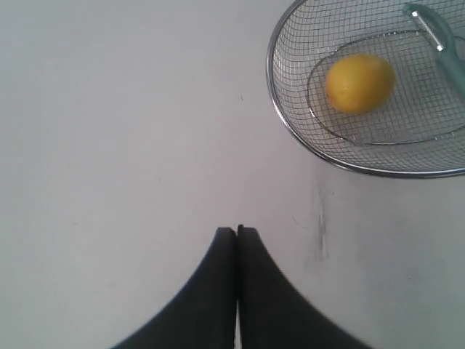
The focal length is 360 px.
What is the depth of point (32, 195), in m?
0.353
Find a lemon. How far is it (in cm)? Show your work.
Position in the image: (360, 80)
Edge pixels: (326, 83), (394, 83)
Apparent span = 394 - 326 = 68 px
True span: about 6.3 cm
Depth = focal length * true span / apparent span = 360 * 6.3 / 68 = 33.4 cm
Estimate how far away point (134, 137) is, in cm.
37.2
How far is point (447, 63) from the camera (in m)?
0.367
